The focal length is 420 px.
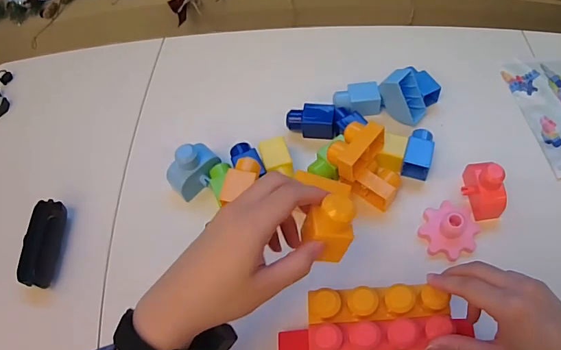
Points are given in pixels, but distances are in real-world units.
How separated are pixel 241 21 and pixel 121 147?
875 millimetres

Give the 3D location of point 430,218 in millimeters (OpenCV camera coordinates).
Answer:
(162, 49, 439)

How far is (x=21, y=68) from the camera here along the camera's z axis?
0.646m

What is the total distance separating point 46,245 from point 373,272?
0.393 metres

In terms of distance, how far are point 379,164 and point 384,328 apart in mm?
203

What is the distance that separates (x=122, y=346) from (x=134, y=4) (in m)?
1.270

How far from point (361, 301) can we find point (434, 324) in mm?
65

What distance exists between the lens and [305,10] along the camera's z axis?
127.6 centimetres

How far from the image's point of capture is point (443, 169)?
0.472 meters

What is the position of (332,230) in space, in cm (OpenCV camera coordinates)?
(3.8, 4.1, 31.2)

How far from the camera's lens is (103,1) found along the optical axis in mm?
1294

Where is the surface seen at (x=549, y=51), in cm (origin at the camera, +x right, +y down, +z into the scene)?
(42.6, -19.9, 55.5)

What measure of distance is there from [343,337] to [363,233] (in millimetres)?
148

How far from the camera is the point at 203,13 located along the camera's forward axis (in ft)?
4.206

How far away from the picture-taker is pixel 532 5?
1.151 m

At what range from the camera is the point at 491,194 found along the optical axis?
0.412 m

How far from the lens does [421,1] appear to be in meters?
1.222

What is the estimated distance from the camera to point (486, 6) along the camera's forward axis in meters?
1.204
